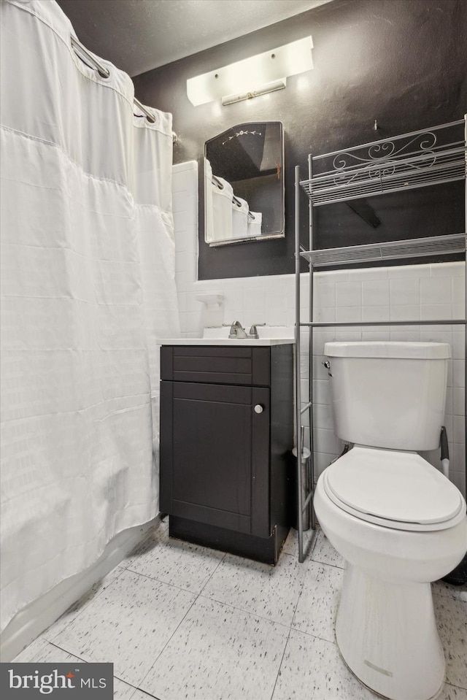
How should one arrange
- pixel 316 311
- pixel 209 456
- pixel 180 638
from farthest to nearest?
pixel 316 311
pixel 209 456
pixel 180 638

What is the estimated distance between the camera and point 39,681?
2.71 ft

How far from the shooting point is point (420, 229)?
1398mm

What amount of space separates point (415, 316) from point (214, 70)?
1.61 m

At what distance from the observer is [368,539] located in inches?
30.5

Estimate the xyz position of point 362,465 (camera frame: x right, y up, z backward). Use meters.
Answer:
(0.43, -0.39, -1.09)

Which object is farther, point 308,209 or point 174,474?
point 308,209

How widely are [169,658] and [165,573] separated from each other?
34 centimetres

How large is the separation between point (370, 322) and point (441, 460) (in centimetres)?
63

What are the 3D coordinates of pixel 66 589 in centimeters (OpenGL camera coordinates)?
(-54, -78, -106)

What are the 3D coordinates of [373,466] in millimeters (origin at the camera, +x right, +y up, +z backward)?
(466, -387, -1088)

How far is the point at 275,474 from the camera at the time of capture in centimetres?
122

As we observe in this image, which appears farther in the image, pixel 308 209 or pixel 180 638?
pixel 308 209

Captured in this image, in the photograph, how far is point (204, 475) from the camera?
1.26 metres

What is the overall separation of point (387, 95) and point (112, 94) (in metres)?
1.17

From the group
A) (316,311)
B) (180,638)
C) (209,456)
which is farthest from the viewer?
(316,311)

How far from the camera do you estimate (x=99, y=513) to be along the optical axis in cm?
116

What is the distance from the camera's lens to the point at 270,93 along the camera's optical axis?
165 cm

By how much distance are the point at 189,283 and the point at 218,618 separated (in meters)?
1.47

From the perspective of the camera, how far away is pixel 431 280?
4.50 feet

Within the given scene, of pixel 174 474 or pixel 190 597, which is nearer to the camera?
pixel 190 597

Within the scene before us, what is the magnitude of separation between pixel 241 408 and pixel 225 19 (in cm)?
190

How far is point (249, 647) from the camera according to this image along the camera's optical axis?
0.94m
